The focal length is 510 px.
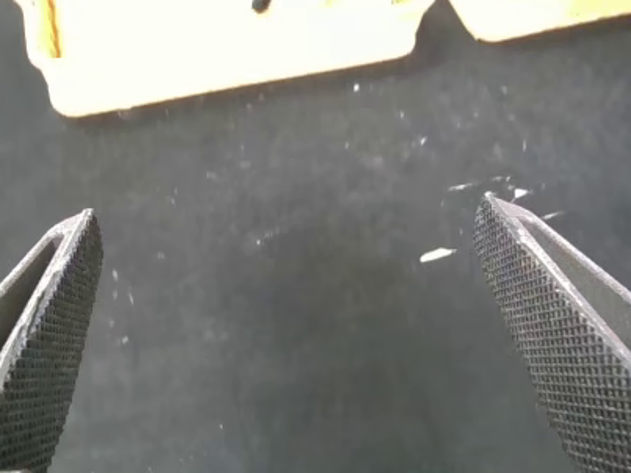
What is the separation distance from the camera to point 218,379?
38.4 cm

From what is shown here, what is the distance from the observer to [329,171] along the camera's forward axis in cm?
49.0

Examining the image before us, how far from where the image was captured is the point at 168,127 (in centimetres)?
49.3

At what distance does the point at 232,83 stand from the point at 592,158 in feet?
1.200

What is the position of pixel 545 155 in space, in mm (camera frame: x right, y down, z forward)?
(222, -79, 528)

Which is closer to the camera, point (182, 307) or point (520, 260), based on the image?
point (520, 260)

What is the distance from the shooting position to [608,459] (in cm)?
8.8

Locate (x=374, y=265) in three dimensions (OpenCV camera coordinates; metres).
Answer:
(0.050, 0.025, 0.447)

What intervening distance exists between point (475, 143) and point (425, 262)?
14.7 centimetres

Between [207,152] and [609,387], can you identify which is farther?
[207,152]

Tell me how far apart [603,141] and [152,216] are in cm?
45.1

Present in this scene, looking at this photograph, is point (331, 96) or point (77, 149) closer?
point (77, 149)

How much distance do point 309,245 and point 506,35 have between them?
0.350 metres

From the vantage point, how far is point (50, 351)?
0.090m

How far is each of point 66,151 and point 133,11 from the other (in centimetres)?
19.2

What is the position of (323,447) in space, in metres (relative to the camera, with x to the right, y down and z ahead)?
(0.005, 0.154, 0.372)

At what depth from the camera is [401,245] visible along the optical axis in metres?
0.461

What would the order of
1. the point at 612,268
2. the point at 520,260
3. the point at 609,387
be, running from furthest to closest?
1. the point at 612,268
2. the point at 520,260
3. the point at 609,387

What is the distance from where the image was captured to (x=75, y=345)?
102 millimetres

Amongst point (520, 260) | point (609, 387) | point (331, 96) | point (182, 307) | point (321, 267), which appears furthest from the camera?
point (331, 96)

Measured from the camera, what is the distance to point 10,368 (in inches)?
2.94

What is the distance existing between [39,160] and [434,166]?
0.381m

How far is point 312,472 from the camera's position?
364 millimetres
